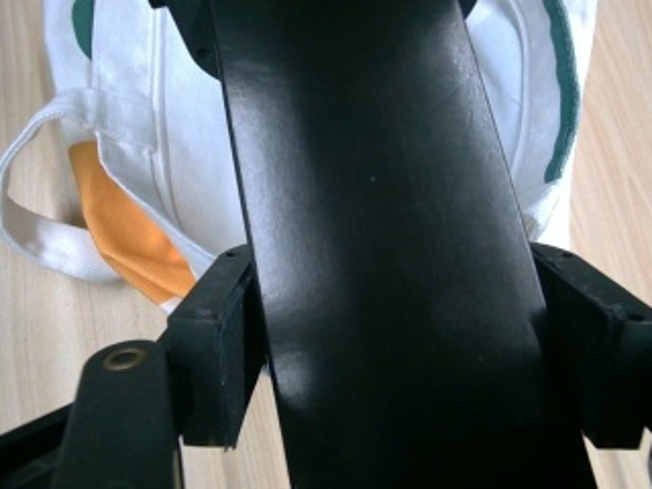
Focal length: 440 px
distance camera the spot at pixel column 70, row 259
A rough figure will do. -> The spot at pixel column 70, row 259 sits about 21 centimeters away.
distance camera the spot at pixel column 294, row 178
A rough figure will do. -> The spot at pixel column 294, row 178 sits about 8 centimeters away.
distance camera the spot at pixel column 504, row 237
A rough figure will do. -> The spot at pixel column 504, row 237 sits about 7 centimeters away.
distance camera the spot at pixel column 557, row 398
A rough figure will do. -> The spot at pixel column 557, row 398 sits about 7 centimeters away.
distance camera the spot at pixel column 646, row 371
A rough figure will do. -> The spot at pixel column 646, row 371 sits about 6 centimeters away.
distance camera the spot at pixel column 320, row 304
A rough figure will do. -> The spot at pixel column 320, row 304 sits about 7 centimeters away.
